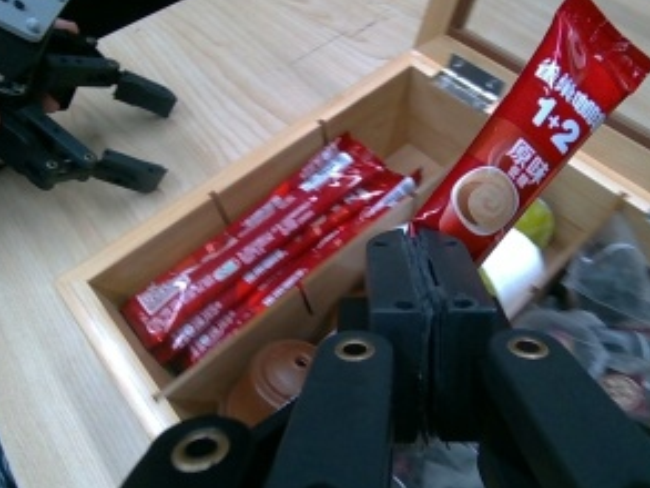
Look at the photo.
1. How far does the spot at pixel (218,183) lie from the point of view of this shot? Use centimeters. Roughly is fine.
24 centimeters.
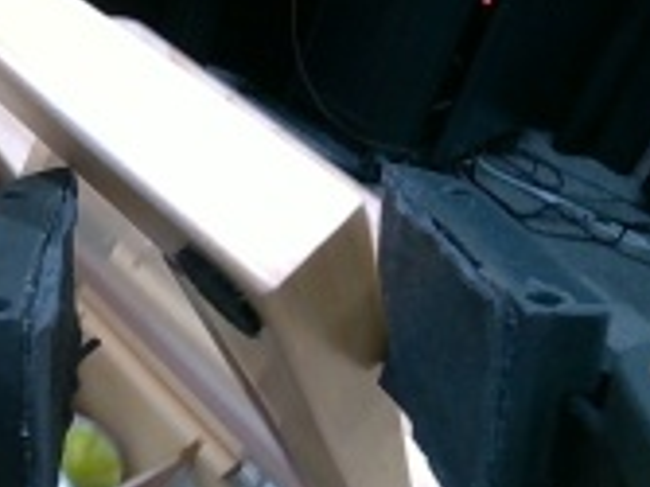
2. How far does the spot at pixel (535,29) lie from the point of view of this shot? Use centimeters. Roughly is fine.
185 centimeters.
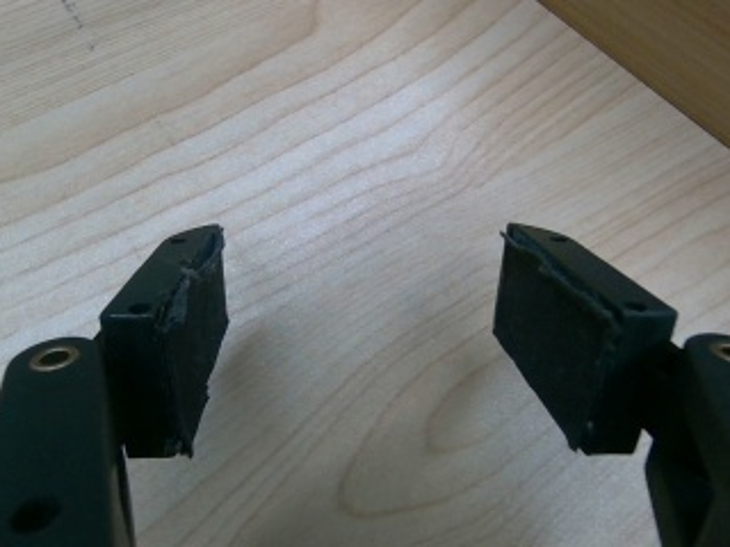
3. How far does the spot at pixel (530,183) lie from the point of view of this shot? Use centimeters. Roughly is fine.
13 centimeters.
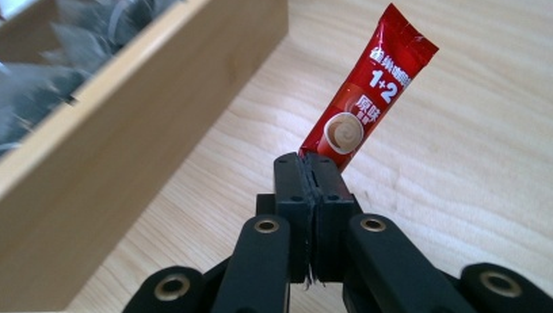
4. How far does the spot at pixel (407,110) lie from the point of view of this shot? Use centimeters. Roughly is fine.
19 centimeters.
